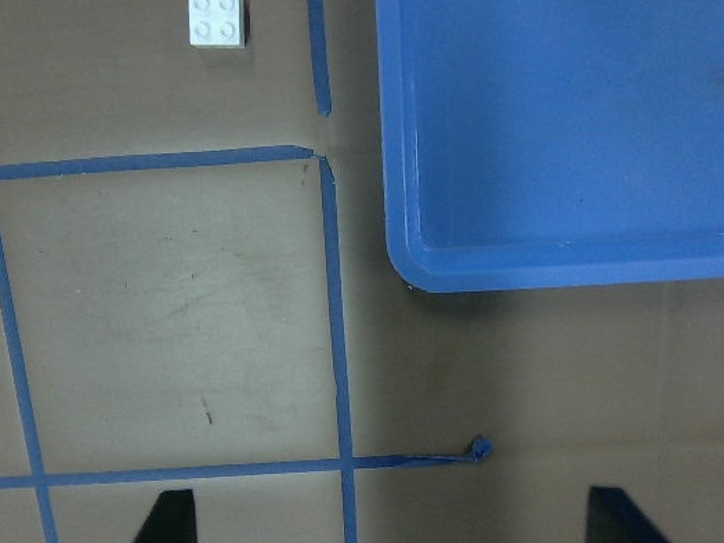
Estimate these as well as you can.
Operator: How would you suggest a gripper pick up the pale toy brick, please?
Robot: Close the fingers gently on two opposite sides of the brick and lift it straight up.
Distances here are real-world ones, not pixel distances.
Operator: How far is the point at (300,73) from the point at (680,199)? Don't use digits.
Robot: eleven inches
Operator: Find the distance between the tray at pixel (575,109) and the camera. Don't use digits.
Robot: seventeen inches
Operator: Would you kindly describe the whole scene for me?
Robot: A brownish-grey surface is marked with strips of blue tape that form a grid. A blue tray sits at the upper right, and a pale studded toy brick is at the top left, partly cut off by the edge of the photo. Two dark gripper tips show at the bottom edge.
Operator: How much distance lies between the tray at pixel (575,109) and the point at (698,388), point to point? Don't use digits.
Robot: nine inches
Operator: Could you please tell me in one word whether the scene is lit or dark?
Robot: Lit
